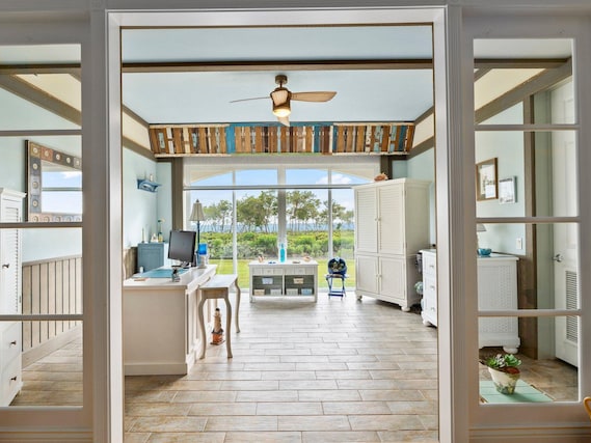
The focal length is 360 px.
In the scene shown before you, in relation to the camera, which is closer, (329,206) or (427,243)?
(427,243)

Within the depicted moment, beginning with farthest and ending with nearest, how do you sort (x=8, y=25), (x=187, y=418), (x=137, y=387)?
(x=137, y=387)
(x=187, y=418)
(x=8, y=25)

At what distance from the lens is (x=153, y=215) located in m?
6.22

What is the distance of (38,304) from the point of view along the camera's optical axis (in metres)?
1.73

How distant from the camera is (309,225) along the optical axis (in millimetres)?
6803

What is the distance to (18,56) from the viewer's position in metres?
1.61

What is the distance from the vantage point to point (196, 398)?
8.35 feet

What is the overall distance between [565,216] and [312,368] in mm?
2184

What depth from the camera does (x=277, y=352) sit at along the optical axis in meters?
3.53

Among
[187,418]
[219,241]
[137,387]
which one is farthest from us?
[219,241]

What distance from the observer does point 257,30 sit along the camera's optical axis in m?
2.94

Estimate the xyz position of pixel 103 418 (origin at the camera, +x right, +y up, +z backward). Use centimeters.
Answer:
(-83, -85, -152)

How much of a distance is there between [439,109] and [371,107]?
3813 mm

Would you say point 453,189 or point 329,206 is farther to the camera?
point 329,206

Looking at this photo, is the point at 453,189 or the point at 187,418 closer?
the point at 453,189

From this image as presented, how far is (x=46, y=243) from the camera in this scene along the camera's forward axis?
1.69 m

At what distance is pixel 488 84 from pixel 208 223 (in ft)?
18.8

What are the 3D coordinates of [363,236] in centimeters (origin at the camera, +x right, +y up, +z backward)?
(110, -24, -596)

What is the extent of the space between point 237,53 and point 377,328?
134 inches

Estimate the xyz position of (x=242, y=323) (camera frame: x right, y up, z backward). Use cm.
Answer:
(-69, -132, -463)

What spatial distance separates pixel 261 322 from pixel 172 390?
6.75 feet

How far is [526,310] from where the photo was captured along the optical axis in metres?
1.71

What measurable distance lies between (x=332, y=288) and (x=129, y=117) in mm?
4328
